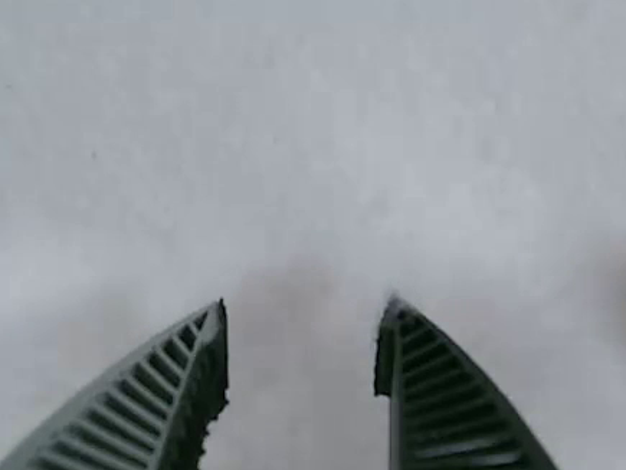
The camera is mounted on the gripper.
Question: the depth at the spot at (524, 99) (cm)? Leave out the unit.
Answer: 15.0

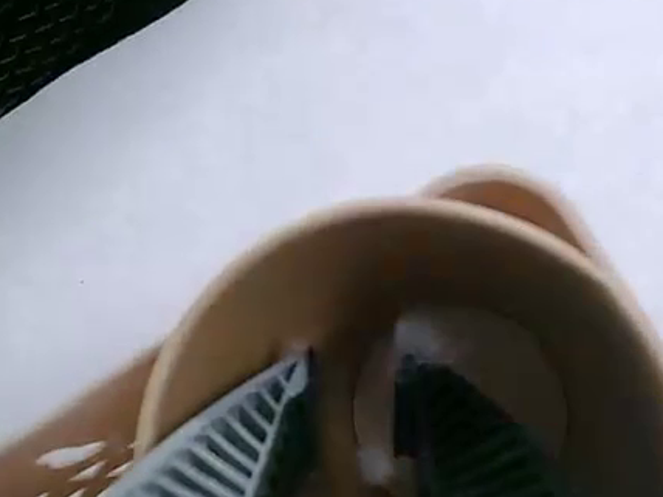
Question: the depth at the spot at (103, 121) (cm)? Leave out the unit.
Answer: 33.1

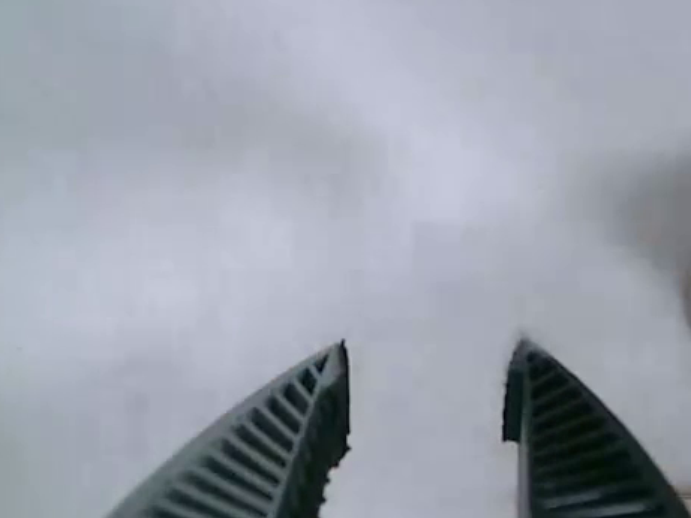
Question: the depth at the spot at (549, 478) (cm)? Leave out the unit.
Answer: 9.2

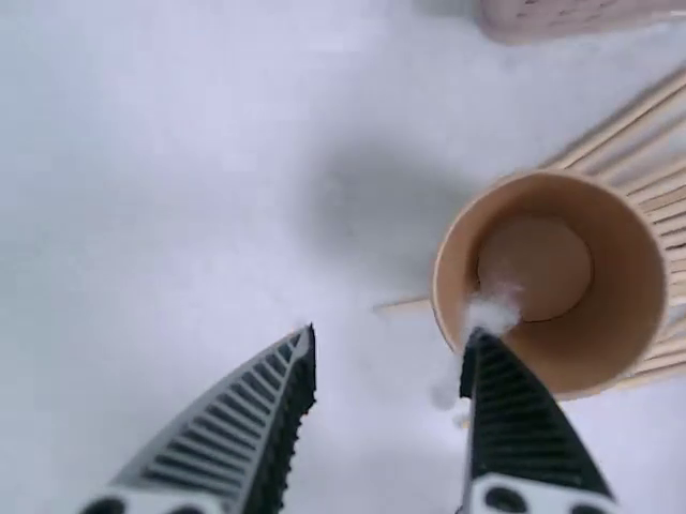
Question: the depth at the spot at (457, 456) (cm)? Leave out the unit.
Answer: 27.0

